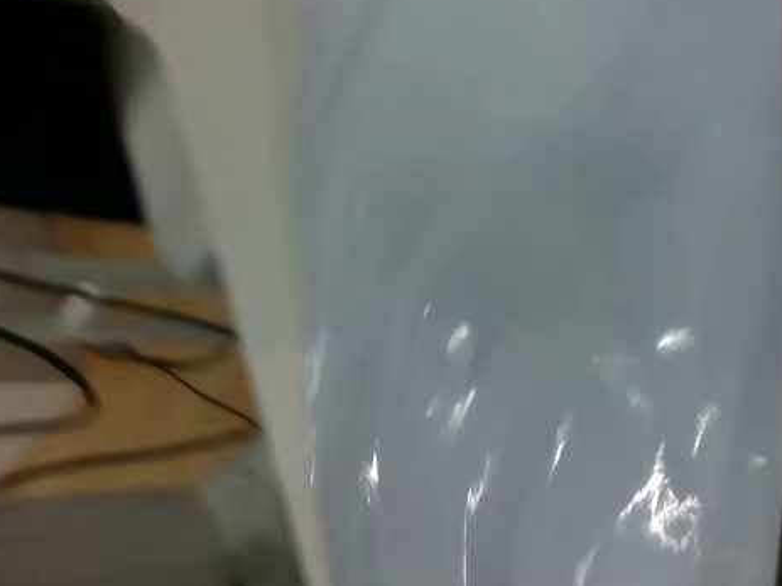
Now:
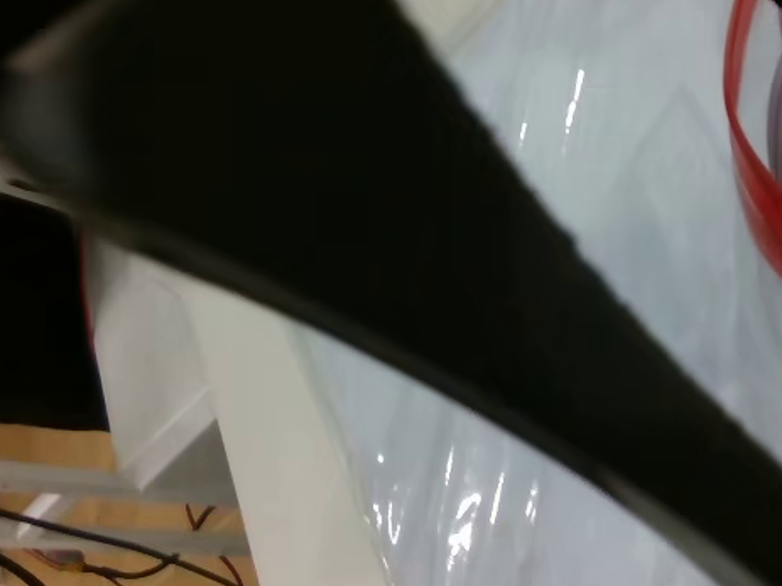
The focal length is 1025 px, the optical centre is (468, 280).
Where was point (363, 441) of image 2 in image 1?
[325, 175]
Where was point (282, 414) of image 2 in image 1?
[241, 156]
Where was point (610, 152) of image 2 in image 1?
out of view
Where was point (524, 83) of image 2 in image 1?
out of view
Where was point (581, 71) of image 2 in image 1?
out of view
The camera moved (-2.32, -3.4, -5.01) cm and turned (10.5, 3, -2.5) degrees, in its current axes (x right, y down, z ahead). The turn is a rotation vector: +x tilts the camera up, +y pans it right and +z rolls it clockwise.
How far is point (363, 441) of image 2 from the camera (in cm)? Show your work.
Match in image 1: (325, 175)
Lens distortion: small
Corrected for the turn = (325, 175) rotated by (-10.5, -3, 2.5) degrees = (271, 356)
Parallax in x = 271 − 363 = -92 px
Pixels from centre = 271 − 468 = -197 px
Depth = (focal length × move right − pixels from centre × move ahead) / parallax = (1025 × (-2.32) − (-197) × (-5.01)) / (-92) = (-2378 − 986.97) / (-92) = -3364.97 / (-92) = 36.6 cm
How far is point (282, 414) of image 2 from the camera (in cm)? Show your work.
Match in image 1: (241, 156)
Lens distortion: small
Corrected for the turn = (241, 156) rotated by (-10.5, -3, 2.5) degrees = (187, 333)
Parallax in x = 187 − 282 = -95 px
Pixels from centre = 187 − 468 = -281 px
Depth = (focal length × move right − pixels from centre × move ahead) / parallax = (1025 × (-2.32) − (-281) × (-5.01)) / (-95) = (-2378 − 1407.81) / (-95) = -3785.81 / (-95) = 39.9 cm
